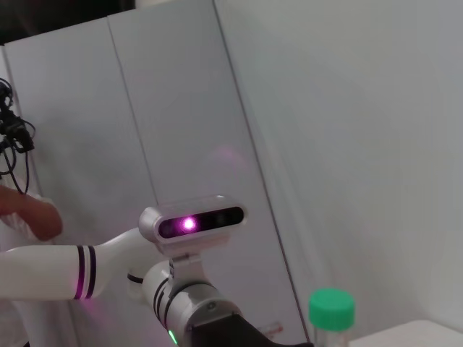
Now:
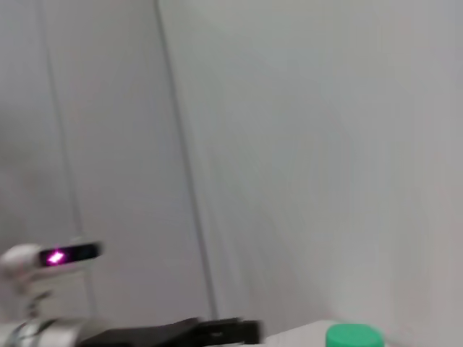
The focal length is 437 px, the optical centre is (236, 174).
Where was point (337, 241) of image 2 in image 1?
[418, 239]
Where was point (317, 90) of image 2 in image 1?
[387, 88]
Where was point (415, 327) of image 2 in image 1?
out of view
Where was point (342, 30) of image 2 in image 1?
[410, 26]
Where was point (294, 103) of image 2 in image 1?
[364, 102]
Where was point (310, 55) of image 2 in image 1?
[378, 53]
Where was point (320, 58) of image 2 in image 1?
[389, 56]
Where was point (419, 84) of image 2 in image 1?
out of view
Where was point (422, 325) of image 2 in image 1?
out of view
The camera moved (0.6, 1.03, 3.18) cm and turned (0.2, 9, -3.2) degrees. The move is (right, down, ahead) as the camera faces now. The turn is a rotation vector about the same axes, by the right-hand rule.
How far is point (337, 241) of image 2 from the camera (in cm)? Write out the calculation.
In image 1: (418, 239)
Lens distortion: small
Corrected for the turn = (418, 239) rotated by (-0.2, -9, 3.2) degrees = (338, 245)
Shift in y = 245 - 241 = 4 px, too small to triangulate
Estimated depth ~ 77.7 cm
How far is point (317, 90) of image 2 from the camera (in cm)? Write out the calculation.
In image 1: (387, 88)
Lens distortion: small
Corrected for the turn = (387, 88) rotated by (-0.2, -9, 3.2) degrees = (318, 99)
Shift in y = 99 - 90 = 9 px, too small to triangulate
Estimated depth ~ 77.4 cm
